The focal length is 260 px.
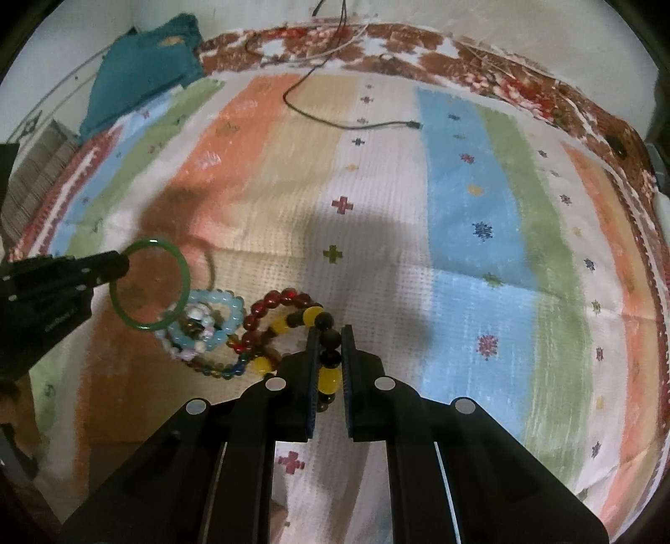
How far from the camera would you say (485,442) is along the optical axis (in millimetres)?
47

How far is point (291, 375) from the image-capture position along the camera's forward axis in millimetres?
82

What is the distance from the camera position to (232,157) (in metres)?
0.279

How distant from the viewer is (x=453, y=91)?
370mm

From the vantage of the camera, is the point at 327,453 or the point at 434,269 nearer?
the point at 327,453

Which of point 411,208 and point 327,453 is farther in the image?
point 411,208

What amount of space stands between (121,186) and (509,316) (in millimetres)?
510

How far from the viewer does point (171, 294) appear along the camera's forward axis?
204 mm

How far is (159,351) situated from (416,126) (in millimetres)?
400

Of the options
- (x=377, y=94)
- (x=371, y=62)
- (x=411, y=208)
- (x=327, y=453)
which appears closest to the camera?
(x=327, y=453)

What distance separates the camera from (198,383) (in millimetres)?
171

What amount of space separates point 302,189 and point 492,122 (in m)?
0.364

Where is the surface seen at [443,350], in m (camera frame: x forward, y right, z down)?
(0.176, 0.082, 0.058)

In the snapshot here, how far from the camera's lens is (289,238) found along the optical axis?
22.3 centimetres

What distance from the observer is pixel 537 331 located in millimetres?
178

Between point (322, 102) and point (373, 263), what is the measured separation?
0.285 meters

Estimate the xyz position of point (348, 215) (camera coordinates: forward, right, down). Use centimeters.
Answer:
(23.2, 1.3, -5.4)
